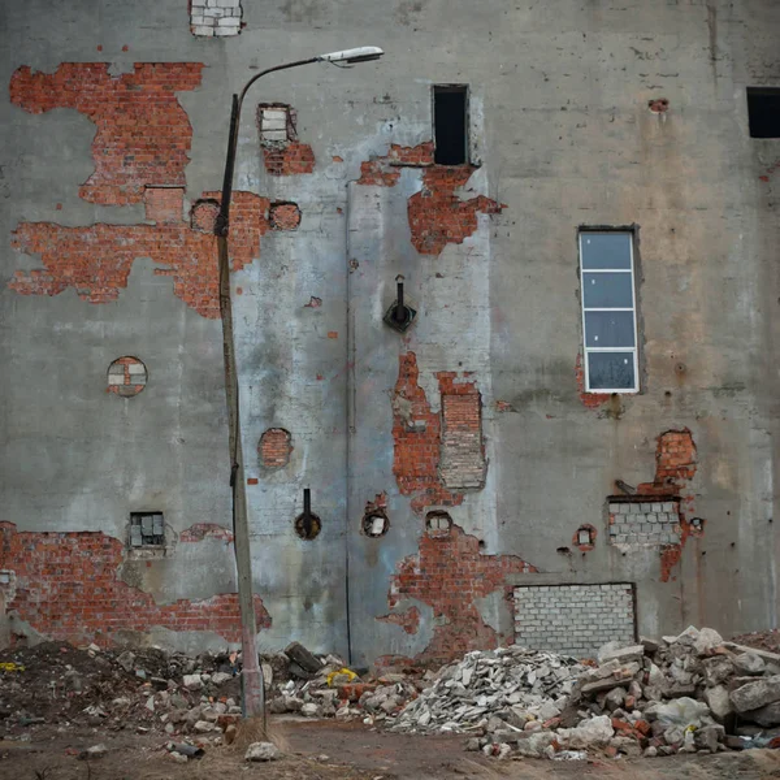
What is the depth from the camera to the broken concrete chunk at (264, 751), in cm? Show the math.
Edge pixels: (245, 753), (280, 753)
True size parallel to the image plane ≈ 35.0 cm
Size in the image = 280 − 245 = 35 px
Focal length ≈ 1220 px
Distance = focal length × true size / size in the image = 1220 × 35.0 / 35 = 1220.0 cm
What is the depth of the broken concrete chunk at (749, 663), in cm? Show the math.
Edge pixels: (732, 662), (766, 665)
True size parallel to the image plane ≈ 35.0 cm
Size in the image = √((766 − 732)² + (665 − 662)²) = 34 px
Distance = focal length × true size / size in the image = 1220 × 35.0 / 34 = 1255.9 cm
